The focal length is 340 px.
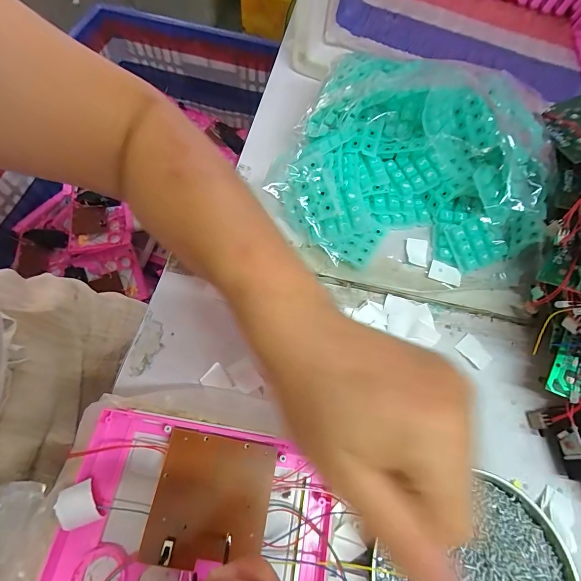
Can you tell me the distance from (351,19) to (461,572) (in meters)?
0.637

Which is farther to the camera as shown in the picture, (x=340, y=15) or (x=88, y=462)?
(x=340, y=15)

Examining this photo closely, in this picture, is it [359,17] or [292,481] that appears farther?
[359,17]

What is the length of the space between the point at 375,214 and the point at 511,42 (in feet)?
1.235

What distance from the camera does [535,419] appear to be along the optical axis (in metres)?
0.278

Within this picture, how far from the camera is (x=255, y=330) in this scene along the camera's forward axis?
16.9cm

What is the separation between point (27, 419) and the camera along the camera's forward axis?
295 mm

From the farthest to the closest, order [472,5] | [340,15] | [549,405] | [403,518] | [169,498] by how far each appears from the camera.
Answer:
[472,5]
[340,15]
[549,405]
[169,498]
[403,518]

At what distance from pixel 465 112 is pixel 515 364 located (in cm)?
24.3

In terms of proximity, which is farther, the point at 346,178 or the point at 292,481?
the point at 346,178

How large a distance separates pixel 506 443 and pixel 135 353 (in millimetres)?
320

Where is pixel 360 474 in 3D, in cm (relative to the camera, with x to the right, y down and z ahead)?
(2.7, 7.1, 12.9)

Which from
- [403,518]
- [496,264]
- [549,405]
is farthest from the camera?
[496,264]

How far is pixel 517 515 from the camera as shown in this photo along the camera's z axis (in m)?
0.242

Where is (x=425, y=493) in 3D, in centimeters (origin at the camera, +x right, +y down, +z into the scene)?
(4.9, 7.3, 12.1)

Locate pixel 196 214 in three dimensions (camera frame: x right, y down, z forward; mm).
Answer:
(-59, -47, 209)

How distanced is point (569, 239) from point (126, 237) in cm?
78.2

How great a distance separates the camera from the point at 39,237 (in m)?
0.790

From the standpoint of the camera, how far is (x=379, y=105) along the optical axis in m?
0.320

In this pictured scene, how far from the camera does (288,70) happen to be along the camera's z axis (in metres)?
0.447

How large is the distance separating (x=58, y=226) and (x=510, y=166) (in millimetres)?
947

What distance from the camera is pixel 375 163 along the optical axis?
341mm

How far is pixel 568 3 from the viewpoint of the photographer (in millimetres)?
496
